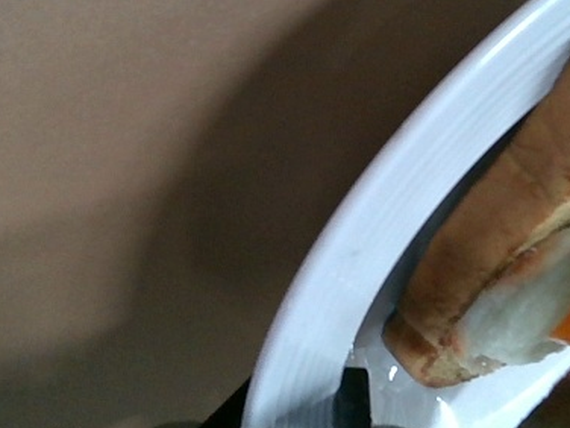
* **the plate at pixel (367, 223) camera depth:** 4 inches
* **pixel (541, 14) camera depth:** 4 inches
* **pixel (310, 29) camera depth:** 5 inches
